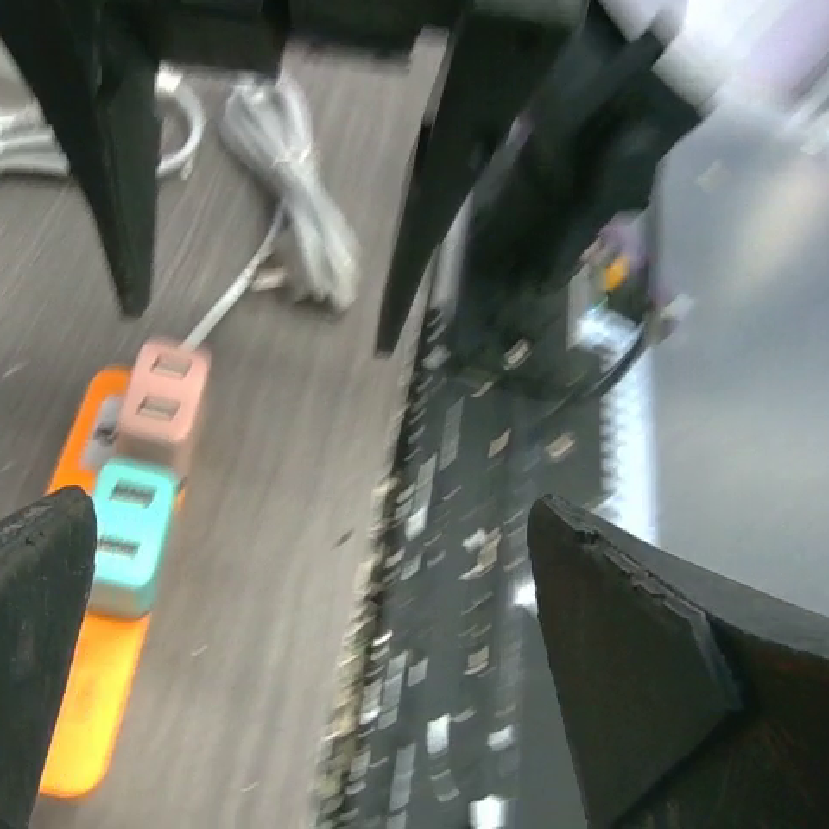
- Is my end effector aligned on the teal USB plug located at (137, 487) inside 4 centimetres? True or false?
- false
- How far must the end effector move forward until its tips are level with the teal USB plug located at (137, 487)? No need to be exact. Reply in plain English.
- The axial distance from the jaws to the teal USB plug located at (137, 487) is 5 centimetres.
